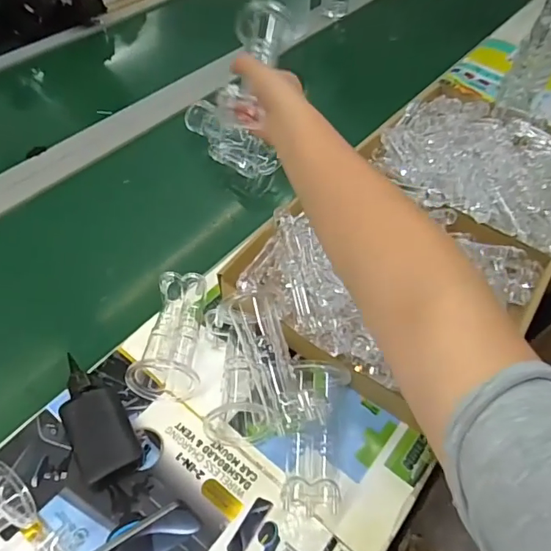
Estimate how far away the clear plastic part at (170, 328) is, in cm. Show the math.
Endpoints: (165, 271), (155, 400)
Real span ≈ 14.1 cm
Span in pixels = √((165 − 155)² + (400 − 271)²) = 129 px
Focal length ≈ 470 px
Depth = focal length × real span ÷ span in pixels = 470 × 14.1 ÷ 129 = 51.4 cm
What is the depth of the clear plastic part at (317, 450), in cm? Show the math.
Endpoints: (321, 362), (309, 517)
Real span ≈ 14.6 cm
Span in pixels = √((321 − 309)² + (517 − 362)²) = 155 px
Depth = focal length × real span ÷ span in pixels = 470 × 14.6 ÷ 155 = 44.3 cm
